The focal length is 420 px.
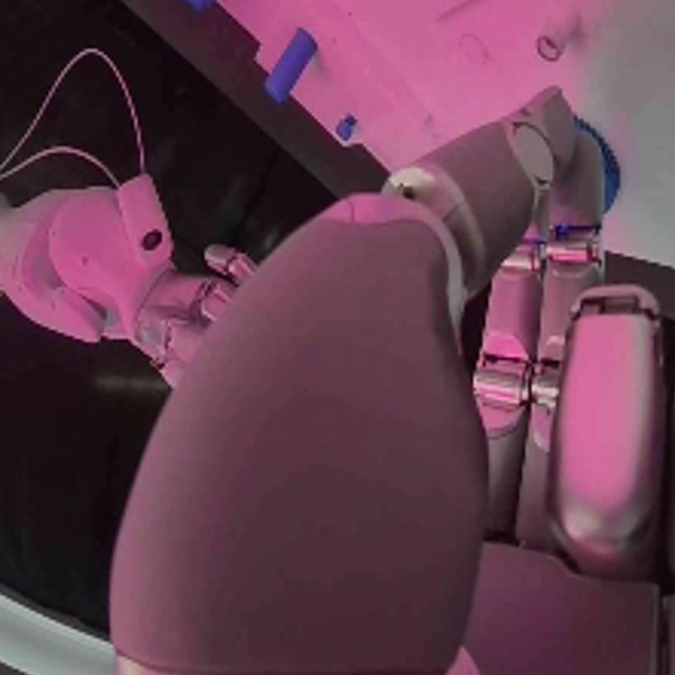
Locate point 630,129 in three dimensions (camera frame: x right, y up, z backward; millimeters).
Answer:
(114, 66, -127)

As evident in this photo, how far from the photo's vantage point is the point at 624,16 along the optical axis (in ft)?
0.30

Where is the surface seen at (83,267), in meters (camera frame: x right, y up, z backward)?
(-0.222, 0.043, -0.329)

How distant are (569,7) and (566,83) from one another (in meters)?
0.04

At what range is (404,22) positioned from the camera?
175mm

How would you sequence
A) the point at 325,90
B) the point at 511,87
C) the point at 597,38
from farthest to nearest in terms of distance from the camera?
the point at 325,90 > the point at 511,87 > the point at 597,38

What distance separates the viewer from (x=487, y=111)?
0.634 ft

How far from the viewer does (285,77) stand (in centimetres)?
22.9

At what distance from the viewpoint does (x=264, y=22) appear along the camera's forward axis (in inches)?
11.08

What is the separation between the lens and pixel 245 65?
42.6 centimetres

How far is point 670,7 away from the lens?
0.07m

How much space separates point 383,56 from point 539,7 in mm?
115

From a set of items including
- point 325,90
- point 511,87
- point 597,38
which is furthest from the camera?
point 325,90

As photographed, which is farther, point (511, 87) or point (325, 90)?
point (325, 90)

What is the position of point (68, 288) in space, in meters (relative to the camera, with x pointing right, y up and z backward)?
(-0.244, 0.029, -0.337)

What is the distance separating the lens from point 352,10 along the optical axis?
7.72 inches

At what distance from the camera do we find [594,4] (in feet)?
0.31

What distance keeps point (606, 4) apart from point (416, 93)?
0.14m

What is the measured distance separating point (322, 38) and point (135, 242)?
0.682 feet

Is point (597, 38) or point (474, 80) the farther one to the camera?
point (474, 80)

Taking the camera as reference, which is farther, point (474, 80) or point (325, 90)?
point (325, 90)

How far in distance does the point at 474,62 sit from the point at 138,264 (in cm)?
29.5

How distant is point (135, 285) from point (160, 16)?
340mm
